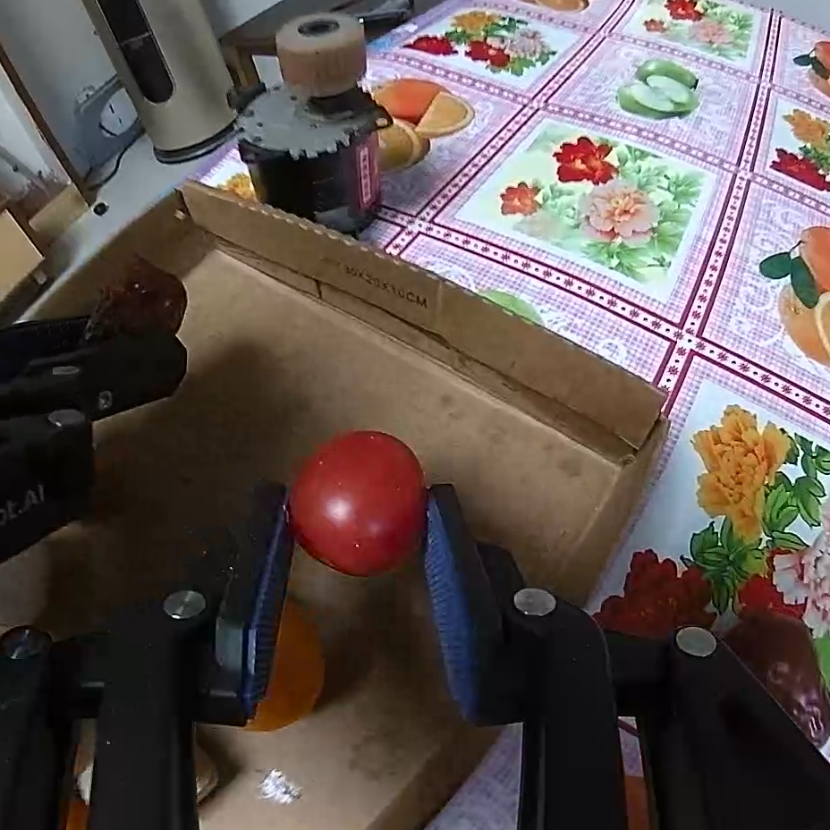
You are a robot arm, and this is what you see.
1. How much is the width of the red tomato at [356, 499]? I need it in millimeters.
Roughly 28 mm
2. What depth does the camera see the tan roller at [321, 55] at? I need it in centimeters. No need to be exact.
Roughly 17 cm
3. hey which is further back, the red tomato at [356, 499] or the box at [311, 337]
The box
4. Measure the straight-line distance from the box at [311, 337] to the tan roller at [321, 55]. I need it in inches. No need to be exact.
Roughly 4 in
